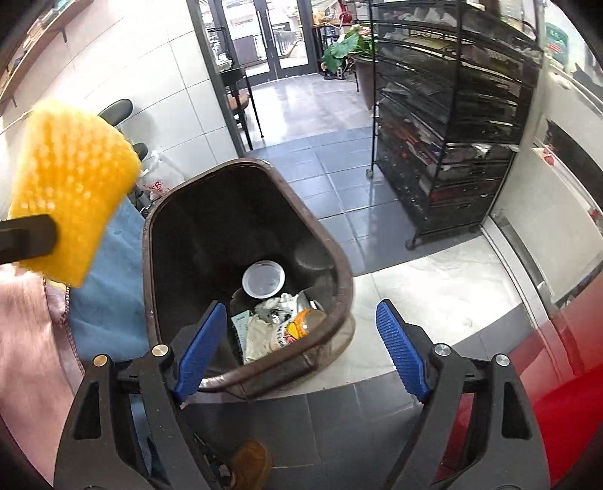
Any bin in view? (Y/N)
Y

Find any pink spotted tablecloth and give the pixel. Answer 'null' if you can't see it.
null

